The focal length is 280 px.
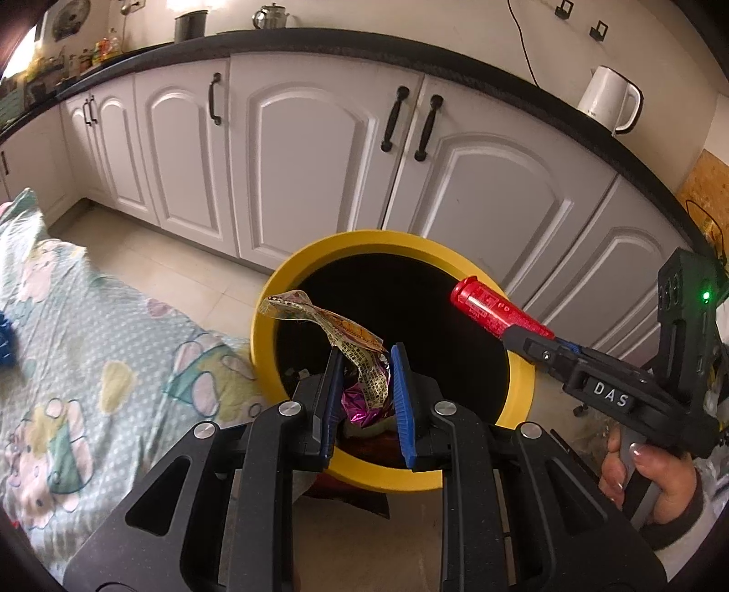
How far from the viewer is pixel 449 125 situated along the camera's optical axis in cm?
39.3

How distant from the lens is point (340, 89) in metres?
0.397

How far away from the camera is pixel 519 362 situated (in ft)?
0.808

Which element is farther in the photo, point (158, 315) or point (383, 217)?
point (383, 217)

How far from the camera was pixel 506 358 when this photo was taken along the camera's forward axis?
265 mm

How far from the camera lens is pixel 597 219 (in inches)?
15.63

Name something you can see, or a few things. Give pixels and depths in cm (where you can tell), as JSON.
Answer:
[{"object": "patterned cloth", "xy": [69, 346]}, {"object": "yellow trash bin", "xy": [292, 269], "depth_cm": 26.4}, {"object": "white kettle", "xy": [608, 103]}, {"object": "crumpled snack wrapper", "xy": [360, 360], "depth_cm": 11.5}]

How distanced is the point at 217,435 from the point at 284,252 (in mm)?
702

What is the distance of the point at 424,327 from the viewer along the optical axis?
37.6cm

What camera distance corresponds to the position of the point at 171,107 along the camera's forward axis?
46.9 centimetres

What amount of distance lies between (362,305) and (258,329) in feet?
0.561

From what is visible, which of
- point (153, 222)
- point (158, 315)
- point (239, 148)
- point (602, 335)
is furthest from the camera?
point (153, 222)

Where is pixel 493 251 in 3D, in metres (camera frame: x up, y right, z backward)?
(0.081, 0.270, -0.538)

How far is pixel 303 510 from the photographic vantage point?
0.597ft

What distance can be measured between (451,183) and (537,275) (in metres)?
0.287

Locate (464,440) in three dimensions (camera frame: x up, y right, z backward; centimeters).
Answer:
(-3.9, 2.6, -6.2)

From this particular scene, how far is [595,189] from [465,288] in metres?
0.420

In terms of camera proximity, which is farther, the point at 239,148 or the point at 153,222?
the point at 153,222
